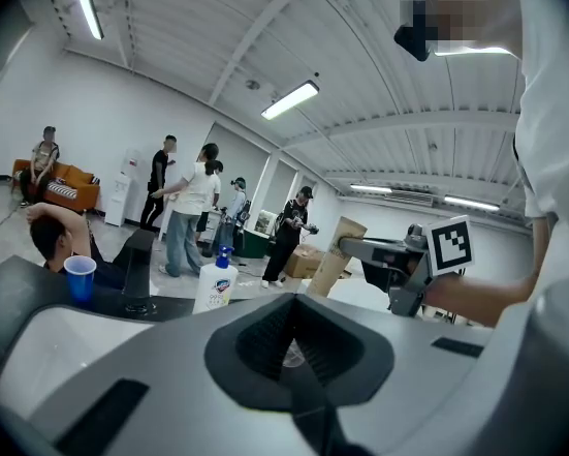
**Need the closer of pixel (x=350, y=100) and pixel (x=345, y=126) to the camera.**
pixel (x=350, y=100)

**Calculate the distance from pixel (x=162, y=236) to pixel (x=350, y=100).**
12.1 feet

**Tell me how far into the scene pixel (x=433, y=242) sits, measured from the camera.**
0.5 feet

